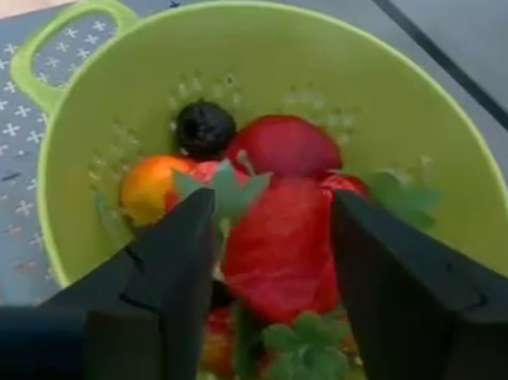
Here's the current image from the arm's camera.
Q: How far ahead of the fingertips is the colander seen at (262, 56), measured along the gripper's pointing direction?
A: 10.9 cm in the pointing direction.
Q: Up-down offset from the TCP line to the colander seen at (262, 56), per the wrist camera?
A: Should be 1.0 cm up.
